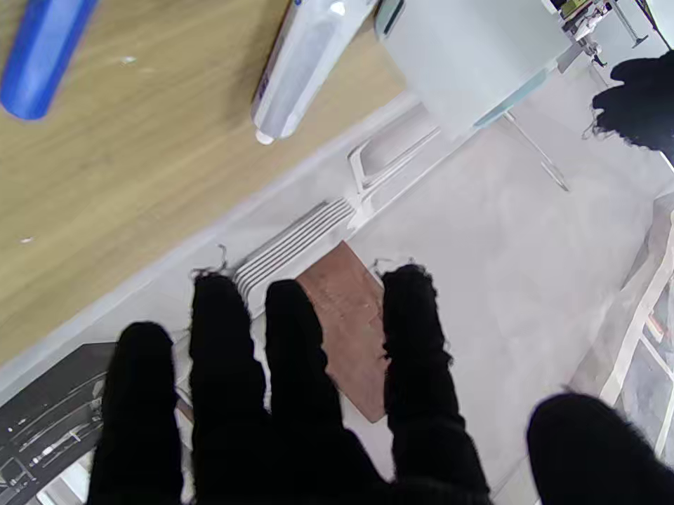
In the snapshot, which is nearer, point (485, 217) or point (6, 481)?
point (6, 481)

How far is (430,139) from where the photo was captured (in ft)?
2.271

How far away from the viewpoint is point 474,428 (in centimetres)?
66.0

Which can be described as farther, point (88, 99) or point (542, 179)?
point (542, 179)

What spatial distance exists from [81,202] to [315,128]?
0.315 metres

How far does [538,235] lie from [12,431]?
36.65 inches

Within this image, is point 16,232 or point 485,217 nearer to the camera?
point 16,232

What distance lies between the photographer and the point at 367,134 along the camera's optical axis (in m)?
0.648

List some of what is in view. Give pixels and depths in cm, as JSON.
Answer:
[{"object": "white two-compartment holder", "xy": [466, 56], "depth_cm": 25.9}, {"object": "white toothpaste tube", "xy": [305, 56], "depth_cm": 22.7}, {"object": "blue toothbrush", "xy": [43, 52], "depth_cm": 12.1}]

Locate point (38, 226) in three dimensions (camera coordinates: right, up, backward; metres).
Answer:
(-0.177, 0.016, -0.232)

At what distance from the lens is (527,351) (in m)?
0.728

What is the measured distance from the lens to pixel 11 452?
468mm

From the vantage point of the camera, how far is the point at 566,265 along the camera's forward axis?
806 mm

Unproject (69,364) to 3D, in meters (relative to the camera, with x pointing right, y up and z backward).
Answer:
(-0.323, -0.135, -0.469)

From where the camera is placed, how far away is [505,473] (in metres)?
0.656

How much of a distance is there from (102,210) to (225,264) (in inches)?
11.40

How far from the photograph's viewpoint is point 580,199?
2.837 ft

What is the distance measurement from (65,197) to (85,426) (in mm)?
366
